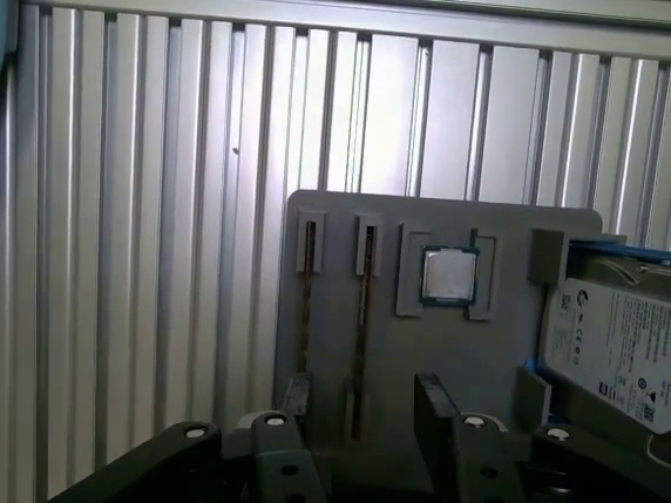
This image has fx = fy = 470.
Tell me how far into the scene the ram at (361, 313) sits, measured from the camera.
A) 48 centimeters
B) 29 centimeters
=> B
How far is the spot at pixel (165, 161) from me, looking through this camera?
A) 30 centimeters
B) 47 centimeters
=> A
Checking: how far is the spot at pixel (336, 291) from my camera right now?
A) 44 centimeters
B) 30 centimeters
=> B
Camera distance of the spot at pixel (338, 52)?
A) 65 centimeters
B) 30 centimeters
=> B
Distance, the spot at pixel (338, 52) to the ram at (361, 313)?
A) 34 centimeters
B) 17 centimeters
C) 148 centimeters
D) 71 centimeters
=> B
Camera-to-spot at pixel (569, 334) range?
A) 27 centimeters
B) 15 centimeters
C) 9 centimeters
D) 48 centimeters
=> A
I want to know how far the spot at pixel (75, 126) is from the camera.
A) 29 centimeters
B) 45 centimeters
C) 69 centimeters
D) 105 centimeters
=> A
